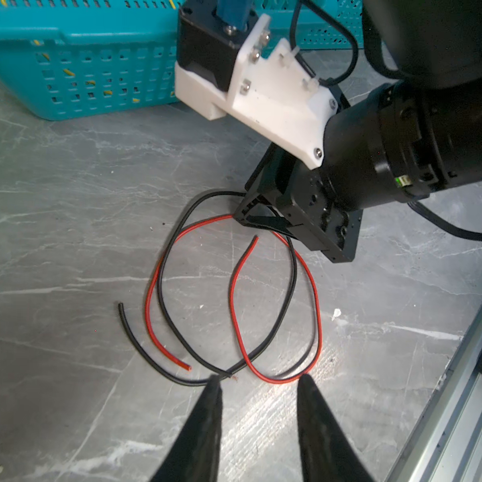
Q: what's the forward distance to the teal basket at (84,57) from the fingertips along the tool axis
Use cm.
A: Roughly 11.7 cm ahead of the tips.
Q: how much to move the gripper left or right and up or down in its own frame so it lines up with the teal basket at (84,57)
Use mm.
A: Move 101 mm left and 104 mm up.
